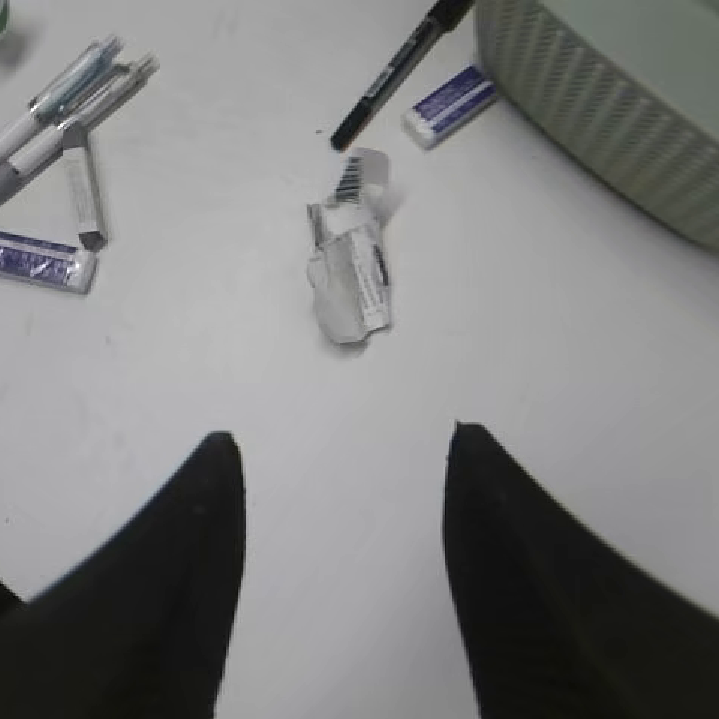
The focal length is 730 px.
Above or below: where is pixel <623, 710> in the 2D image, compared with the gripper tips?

In the 2D image, pixel <623, 710> is below the gripper tips.

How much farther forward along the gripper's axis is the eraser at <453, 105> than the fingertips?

Approximately 29.1 centimetres.

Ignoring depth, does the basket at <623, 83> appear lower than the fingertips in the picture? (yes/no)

No.

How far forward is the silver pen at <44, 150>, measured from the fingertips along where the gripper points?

27.7 centimetres along the approach axis.

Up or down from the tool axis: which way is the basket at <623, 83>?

You'd move up.

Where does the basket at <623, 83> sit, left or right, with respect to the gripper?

Right, no doubt.

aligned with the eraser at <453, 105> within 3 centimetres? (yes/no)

No.

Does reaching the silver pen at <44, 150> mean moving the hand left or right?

From what I can see, left.

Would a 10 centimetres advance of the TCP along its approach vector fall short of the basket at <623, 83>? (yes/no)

Yes.

